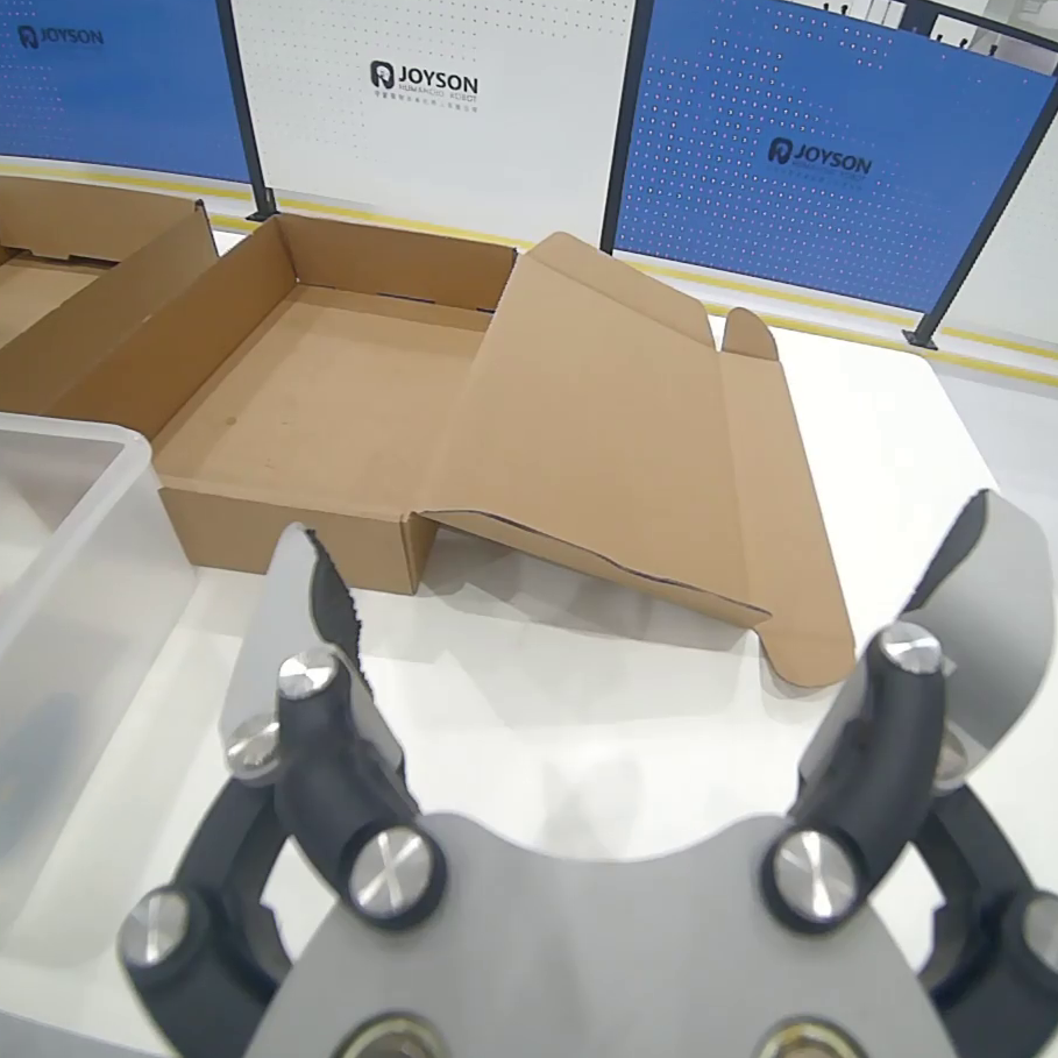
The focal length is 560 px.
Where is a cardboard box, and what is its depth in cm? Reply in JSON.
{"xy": [339, 380], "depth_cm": 42.8}
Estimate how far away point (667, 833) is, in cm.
25.3
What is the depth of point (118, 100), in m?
2.092
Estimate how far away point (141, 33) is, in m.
1.913
